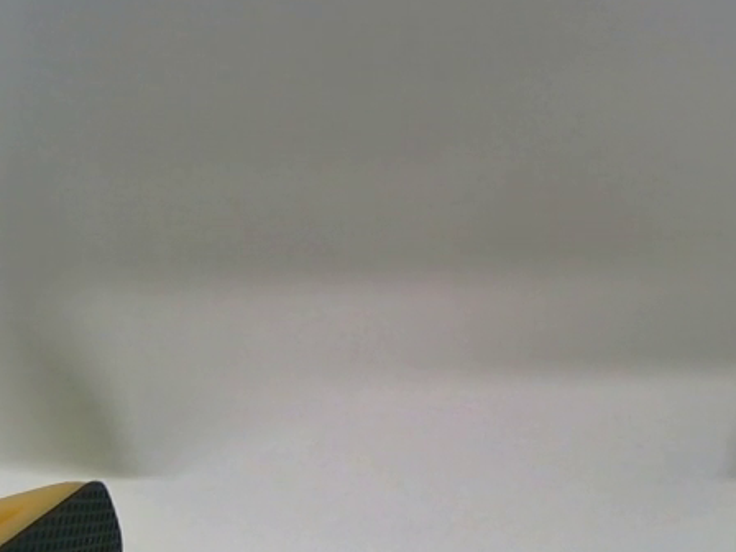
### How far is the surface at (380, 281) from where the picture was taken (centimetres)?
8.5 cm

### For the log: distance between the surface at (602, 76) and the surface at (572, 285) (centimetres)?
2.7 cm

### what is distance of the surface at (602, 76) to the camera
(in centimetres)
7.1 cm

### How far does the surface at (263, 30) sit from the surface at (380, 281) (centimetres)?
3.4 cm

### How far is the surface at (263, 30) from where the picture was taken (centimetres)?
7.2 cm

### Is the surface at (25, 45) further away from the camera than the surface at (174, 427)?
no

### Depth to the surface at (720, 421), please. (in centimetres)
9.1 cm

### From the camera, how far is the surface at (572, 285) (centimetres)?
8.3 cm

